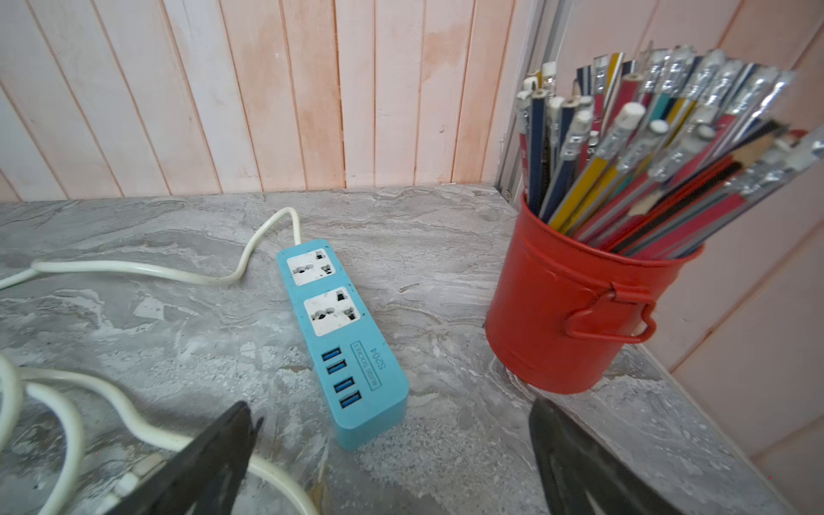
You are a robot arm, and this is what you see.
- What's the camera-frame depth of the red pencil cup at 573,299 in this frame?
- 168 millimetres
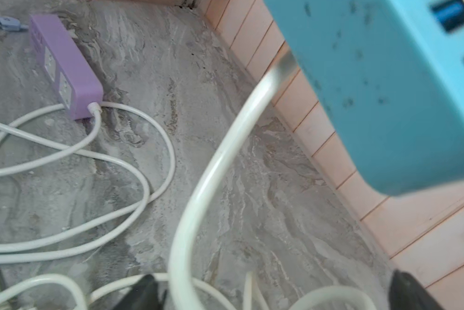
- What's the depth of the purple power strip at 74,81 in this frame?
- 382 millimetres
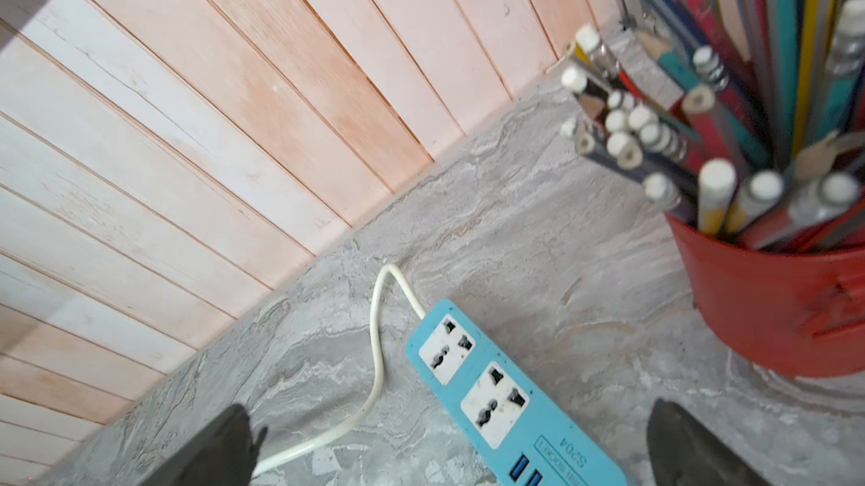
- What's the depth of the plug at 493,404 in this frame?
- 252 millimetres
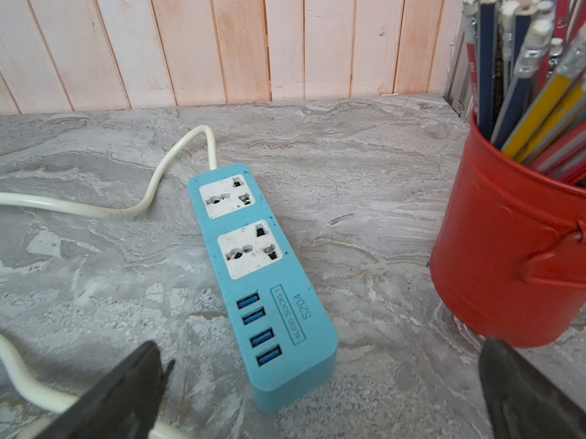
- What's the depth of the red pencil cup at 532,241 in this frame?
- 161 millimetres
